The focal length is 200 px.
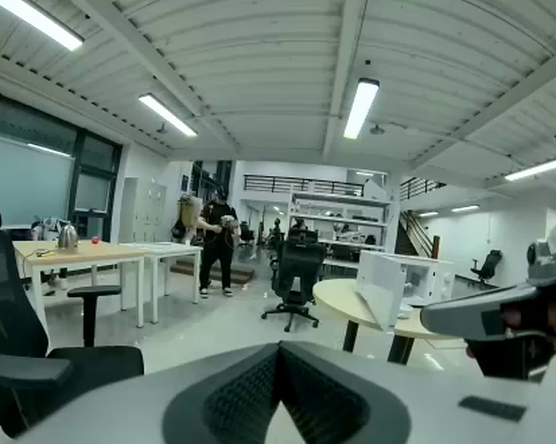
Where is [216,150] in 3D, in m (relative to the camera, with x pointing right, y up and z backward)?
(-1.430, 1.696, -4.559)

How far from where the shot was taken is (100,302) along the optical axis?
1.884 metres

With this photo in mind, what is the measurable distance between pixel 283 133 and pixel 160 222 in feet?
10.768

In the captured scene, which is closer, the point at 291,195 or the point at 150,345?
the point at 150,345

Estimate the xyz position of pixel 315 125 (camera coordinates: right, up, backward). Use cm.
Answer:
(63.8, 165.6, -332.9)

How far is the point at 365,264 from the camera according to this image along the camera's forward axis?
3.407 feet

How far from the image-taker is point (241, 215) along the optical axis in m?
5.434

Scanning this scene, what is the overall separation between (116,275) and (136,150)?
2.598 metres

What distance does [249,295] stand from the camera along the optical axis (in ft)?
10.195

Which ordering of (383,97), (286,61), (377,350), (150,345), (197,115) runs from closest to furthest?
1. (150,345)
2. (377,350)
3. (286,61)
4. (383,97)
5. (197,115)

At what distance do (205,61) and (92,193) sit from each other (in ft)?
10.562

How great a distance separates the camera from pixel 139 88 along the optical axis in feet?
7.738

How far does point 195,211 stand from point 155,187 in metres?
1.447

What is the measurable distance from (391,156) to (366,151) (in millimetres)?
569

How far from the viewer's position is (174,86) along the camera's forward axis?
2.172m

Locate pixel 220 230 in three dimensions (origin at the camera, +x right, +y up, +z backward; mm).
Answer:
(-841, -120, -2893)

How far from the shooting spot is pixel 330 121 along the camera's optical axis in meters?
2.775

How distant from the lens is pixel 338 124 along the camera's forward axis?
307.8 cm

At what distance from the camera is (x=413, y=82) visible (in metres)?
1.880

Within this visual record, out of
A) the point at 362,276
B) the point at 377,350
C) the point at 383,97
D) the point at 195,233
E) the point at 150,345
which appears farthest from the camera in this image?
the point at 195,233

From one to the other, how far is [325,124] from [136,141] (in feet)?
12.365

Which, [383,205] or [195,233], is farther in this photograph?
[195,233]

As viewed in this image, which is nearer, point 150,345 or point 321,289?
point 321,289
